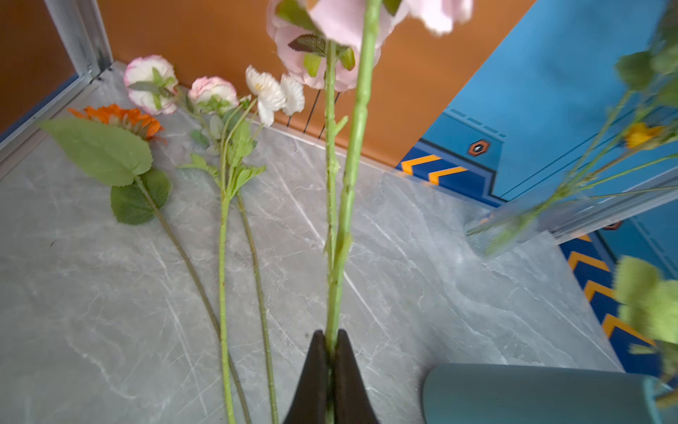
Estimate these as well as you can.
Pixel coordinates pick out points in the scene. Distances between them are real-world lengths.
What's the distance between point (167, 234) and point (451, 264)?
I'd say 48.6 cm.

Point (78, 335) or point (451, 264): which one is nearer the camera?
That's point (78, 335).

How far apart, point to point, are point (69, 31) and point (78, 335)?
The distance is about 41.9 cm.

